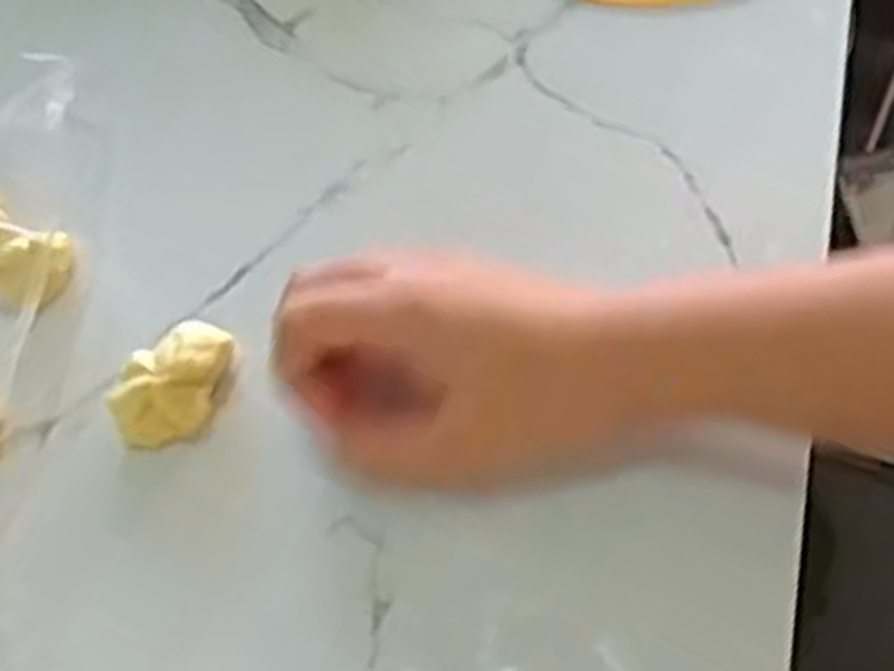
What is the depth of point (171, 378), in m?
0.451
